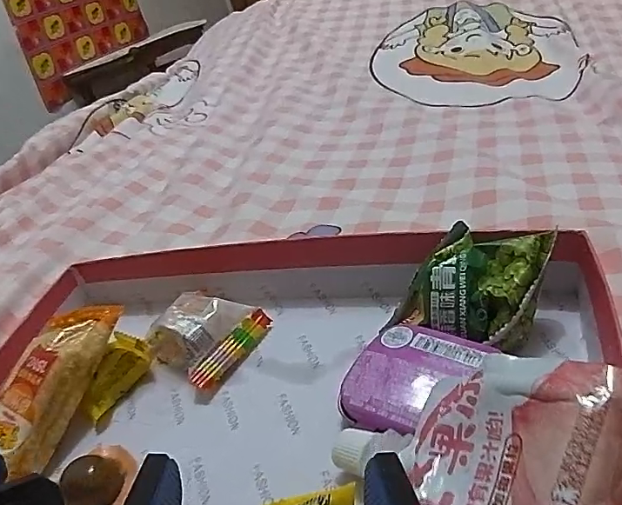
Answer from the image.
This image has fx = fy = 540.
Q: Would you say the spot at (489, 11) or the spot at (317, 108) is farther from the camera?
A: spot at (489, 11)
Q: Estimate the distance between the camera and the spot at (370, 9). In metres, please. Just the number.
A: 0.772
Q: Using depth, how far is the spot at (317, 108) from the spot at (489, 11)? In metres, please. Just the number.
A: 0.353
Q: Report the depth value at the spot at (484, 154). In metres, please. Just the number.
A: 0.383
Q: Which is further off, the spot at (238, 423) or the spot at (273, 161)?
A: spot at (273, 161)
Q: Can you tell how far the spot at (462, 271) is from the camera? In metres, please. Just the number.
A: 0.202
